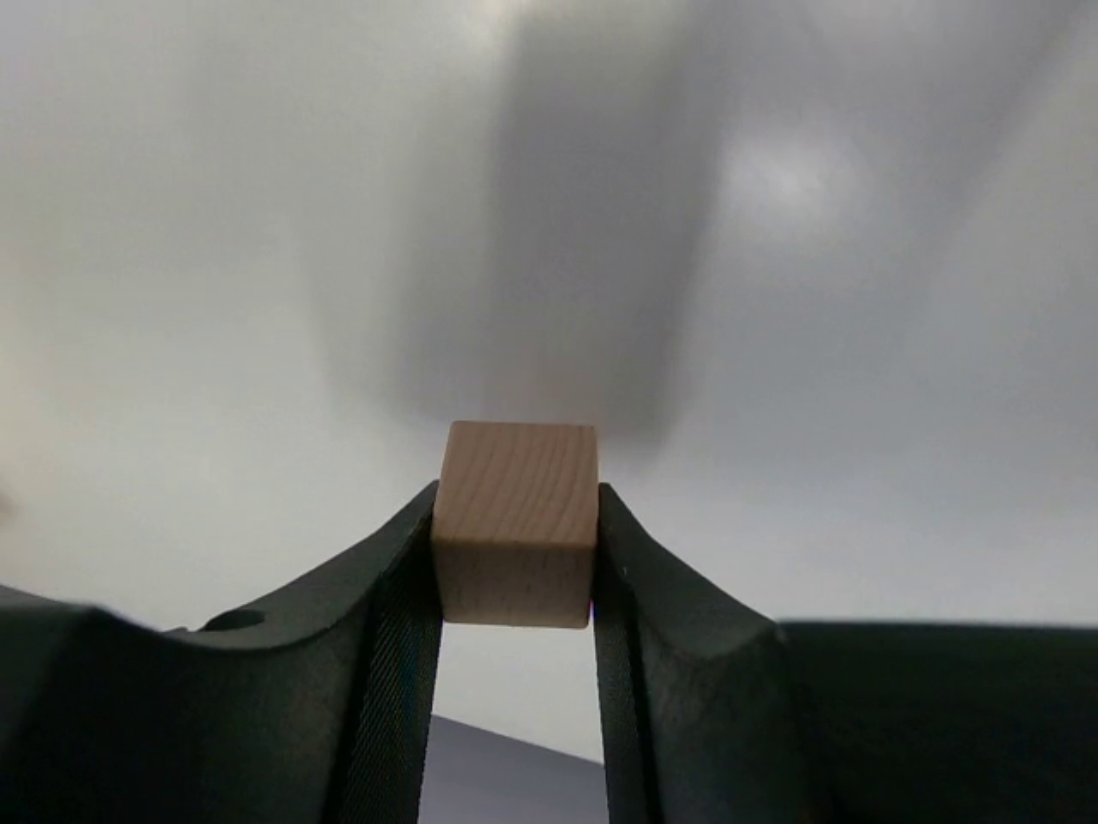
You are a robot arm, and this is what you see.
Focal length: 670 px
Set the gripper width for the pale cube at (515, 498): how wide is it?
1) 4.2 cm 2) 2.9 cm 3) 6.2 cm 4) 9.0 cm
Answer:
2
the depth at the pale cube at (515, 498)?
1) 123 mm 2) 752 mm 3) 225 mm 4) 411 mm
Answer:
1
